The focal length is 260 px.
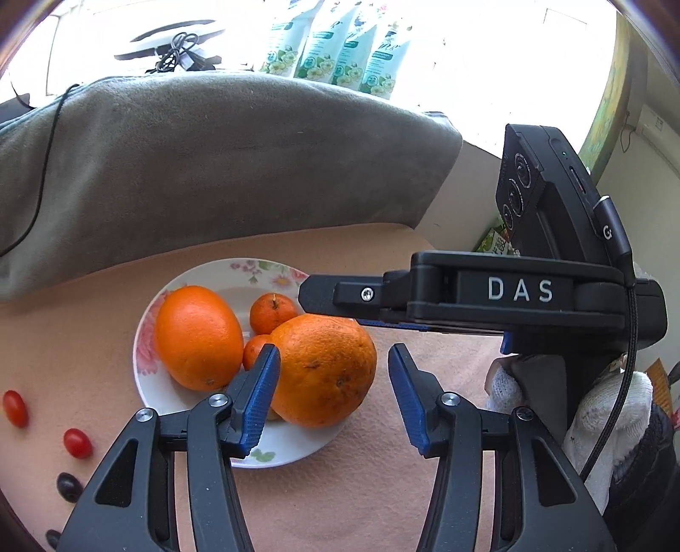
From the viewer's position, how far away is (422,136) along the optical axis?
286 mm

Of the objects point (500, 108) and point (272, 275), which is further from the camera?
point (500, 108)

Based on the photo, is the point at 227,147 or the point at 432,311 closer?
the point at 432,311

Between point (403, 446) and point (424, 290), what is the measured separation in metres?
0.171

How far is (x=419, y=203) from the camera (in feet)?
1.271

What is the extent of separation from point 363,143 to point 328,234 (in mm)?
124

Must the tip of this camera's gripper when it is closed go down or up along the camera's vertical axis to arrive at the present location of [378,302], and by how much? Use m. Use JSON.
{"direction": "up", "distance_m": 0.027}

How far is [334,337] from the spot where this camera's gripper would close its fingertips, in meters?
0.008

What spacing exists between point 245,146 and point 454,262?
20.8 centimetres

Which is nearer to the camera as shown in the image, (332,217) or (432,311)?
(432,311)

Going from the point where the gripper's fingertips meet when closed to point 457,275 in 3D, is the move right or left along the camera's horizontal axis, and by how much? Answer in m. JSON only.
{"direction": "right", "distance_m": 0.032}

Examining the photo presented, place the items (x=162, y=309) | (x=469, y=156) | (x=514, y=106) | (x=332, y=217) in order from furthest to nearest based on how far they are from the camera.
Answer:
1. (x=514, y=106)
2. (x=469, y=156)
3. (x=332, y=217)
4. (x=162, y=309)

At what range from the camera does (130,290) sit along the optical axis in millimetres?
196

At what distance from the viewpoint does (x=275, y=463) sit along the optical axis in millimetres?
125

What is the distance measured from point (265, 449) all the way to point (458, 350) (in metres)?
0.222

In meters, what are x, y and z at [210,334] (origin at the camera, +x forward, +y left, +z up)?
(0.143, 0.076, -0.032)

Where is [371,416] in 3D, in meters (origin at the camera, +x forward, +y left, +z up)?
(0.190, -0.029, -0.109)

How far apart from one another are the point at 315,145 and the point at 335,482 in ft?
0.960

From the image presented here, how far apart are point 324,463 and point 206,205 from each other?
0.243m

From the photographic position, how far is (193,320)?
0.465 feet

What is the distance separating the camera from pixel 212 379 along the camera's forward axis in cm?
14.2

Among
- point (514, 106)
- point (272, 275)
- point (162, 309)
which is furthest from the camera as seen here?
point (514, 106)

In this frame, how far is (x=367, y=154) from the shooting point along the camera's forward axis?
27.4 centimetres

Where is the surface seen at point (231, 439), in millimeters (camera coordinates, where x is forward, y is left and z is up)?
(63, 31, -47)

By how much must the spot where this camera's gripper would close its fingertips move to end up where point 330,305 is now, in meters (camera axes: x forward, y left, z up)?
(-0.019, 0.002, 0.025)

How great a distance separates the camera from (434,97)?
41.66 inches

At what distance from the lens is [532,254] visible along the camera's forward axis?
11.0cm
